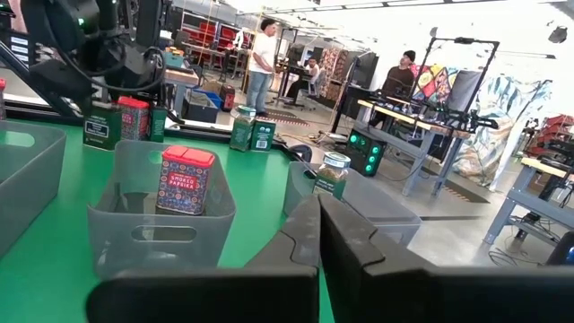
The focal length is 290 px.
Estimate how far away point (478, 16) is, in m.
4.059
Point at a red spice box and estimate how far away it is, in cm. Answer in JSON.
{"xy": [188, 161], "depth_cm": 33.8}
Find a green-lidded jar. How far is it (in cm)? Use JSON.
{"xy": [329, 180], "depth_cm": 49.0}
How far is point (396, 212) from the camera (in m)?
0.453
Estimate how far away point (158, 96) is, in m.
0.639
